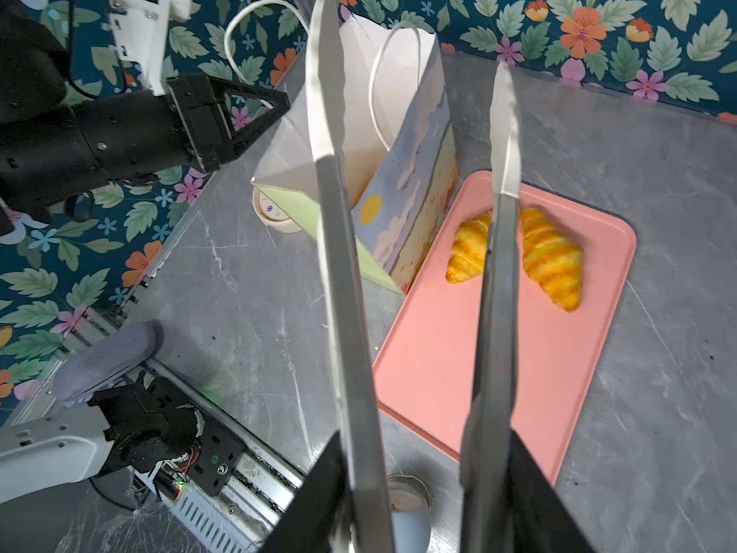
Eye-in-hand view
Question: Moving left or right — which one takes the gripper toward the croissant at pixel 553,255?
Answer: right

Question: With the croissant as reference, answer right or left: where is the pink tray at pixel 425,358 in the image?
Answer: left

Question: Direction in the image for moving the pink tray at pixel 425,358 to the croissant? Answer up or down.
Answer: up

